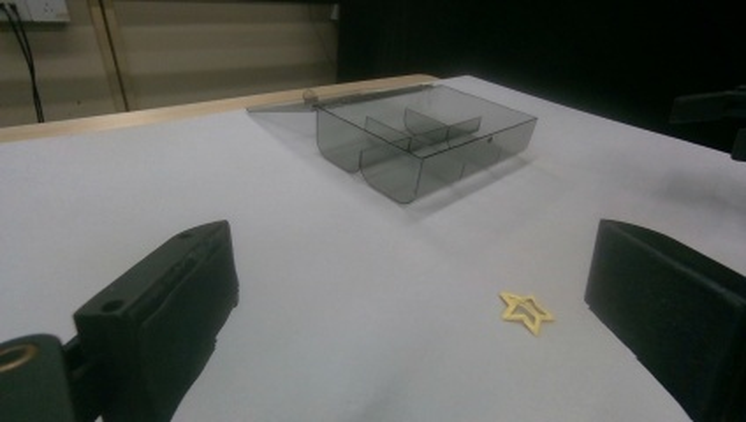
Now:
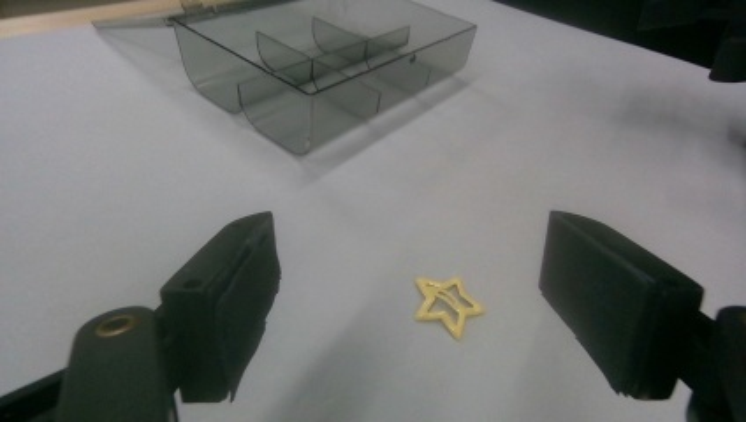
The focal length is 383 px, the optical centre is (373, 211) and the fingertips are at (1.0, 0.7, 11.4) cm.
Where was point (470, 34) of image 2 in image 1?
[532, 124]
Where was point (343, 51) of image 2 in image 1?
[430, 134]
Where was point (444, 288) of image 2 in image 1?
[523, 300]
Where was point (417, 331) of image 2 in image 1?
[502, 327]
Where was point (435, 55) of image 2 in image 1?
[505, 138]
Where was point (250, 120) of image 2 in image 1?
[366, 177]
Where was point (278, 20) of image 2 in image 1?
[381, 109]
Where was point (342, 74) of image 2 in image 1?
[434, 148]
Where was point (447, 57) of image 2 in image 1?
[514, 140]
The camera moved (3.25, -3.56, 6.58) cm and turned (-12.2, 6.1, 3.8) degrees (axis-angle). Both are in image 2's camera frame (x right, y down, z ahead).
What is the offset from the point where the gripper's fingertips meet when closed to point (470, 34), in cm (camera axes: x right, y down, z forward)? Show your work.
In image 1: (532, 124)
Lens distortion: small
Without the rotation = (532, 124) rotated by (12.2, -6.1, -3.8) degrees = (487, 28)
Disparity in x = 487 - 470 = 17 px
Pixels from centre = 487 - 373 = 114 px
Depth = (focal length × move right - pixels from centre × move ahead) / disparity = (383 × 3.25 - 114 × 6.58) / 17 = (1244.75 - 750.12) / 17 = 494.63 / 17 = 29.1 cm
Right of the camera = (x - centre x) × depth / focal length = (470 - 373) × 29.1 / 383 = 7.4 cm
Down from the camera = (y - centre y) × depth / focal length = (34 - 211) × 29.1 / 383 = -13.4 cm
Offset = (right, down, depth) - fingertips = (7.4, -13.4, 29.1) - (1.0, 0.7, 11.4) = (6.4, -14.1, 17.7) cm
Between the fingers? no
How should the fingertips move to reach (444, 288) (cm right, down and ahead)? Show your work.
In image 1: (523, 300)
Lens distortion: small
Without the rotation = (523, 300) rotated by (12.2, -6.1, -3.8) degrees = (477, 207)
Disparity in y = 207 - 288 = -81 px
Pixels from centre = 207 - 211 = -4 px
Depth = (focal length × move down - pixels from centre × move ahead) / disparity = (383 × (-3.56) - (-4) × 6.58) / (-81) = (-1363.48 - (-26.32)) / (-81) = -1337.16 / (-81) = 16.5 cm
Right of the camera = (x - centre x) × depth / focal length = (444 - 373) × 16.5 / 383 = 3.1 cm
Down from the camera = (y - centre y) × depth / focal length = (288 - 211) × 16.5 / 383 = 3.3 cm
Offset = (right, down, depth) - fingertips = (3.1, 3.3, 16.5) - (1.0, 0.7, 11.4) = (2.1, 2.6, 5.1) cm
Between the fingers? no
